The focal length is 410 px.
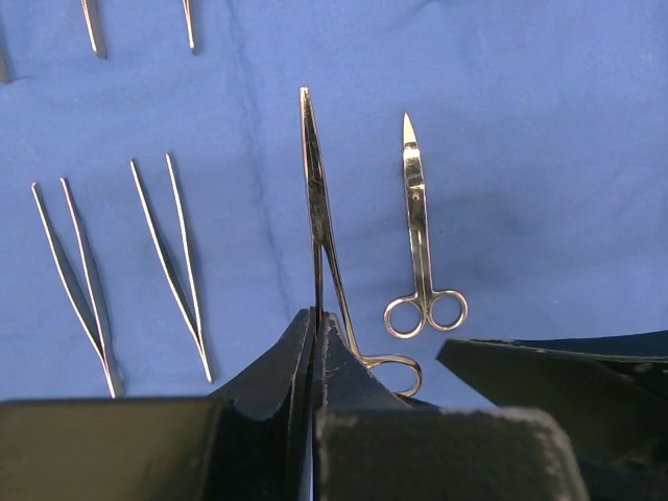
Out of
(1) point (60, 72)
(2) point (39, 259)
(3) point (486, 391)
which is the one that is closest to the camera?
(3) point (486, 391)

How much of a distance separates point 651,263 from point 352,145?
20.9 cm

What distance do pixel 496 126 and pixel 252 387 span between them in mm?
211

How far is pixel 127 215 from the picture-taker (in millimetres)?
228

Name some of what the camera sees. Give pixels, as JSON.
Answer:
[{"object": "slim ring-handled forceps", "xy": [316, 198]}]

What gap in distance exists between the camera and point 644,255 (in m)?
0.259

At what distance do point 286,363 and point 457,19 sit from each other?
209 millimetres

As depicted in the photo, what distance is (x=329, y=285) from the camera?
0.807 ft

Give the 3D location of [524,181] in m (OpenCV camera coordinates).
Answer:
(0.110, -0.043, 0.241)

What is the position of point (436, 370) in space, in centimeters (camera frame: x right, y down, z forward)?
(6.3, 7.6, 26.7)

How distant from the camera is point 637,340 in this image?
0.132m

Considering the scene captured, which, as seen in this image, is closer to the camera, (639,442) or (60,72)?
(639,442)

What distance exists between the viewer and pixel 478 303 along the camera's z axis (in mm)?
258

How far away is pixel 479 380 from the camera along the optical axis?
0.543ft

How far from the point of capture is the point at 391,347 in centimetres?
26.1

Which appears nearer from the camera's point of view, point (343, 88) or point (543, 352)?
point (543, 352)

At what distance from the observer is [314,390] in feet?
0.260

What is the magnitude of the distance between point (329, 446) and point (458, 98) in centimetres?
23.0
